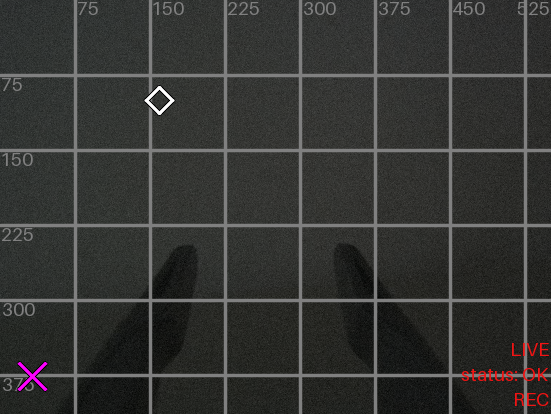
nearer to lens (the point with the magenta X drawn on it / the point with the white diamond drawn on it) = point with the magenta X drawn on it
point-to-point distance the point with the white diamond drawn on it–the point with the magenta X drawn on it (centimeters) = 27.6
